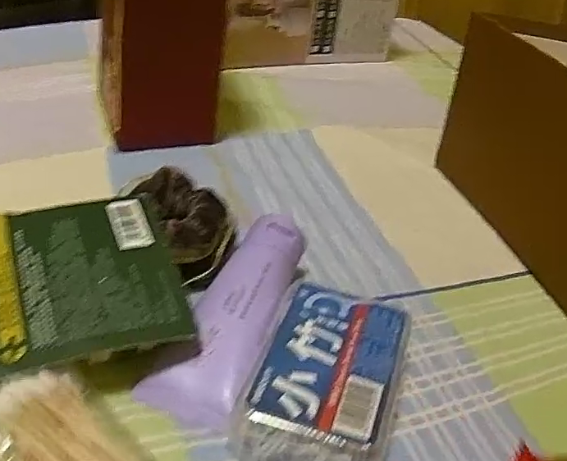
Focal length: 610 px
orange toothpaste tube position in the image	Can't see any orange toothpaste tube.
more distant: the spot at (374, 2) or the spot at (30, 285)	spot at (374, 2)
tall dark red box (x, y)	(166, 43)
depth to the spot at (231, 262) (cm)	28.3
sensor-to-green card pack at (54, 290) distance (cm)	24.1
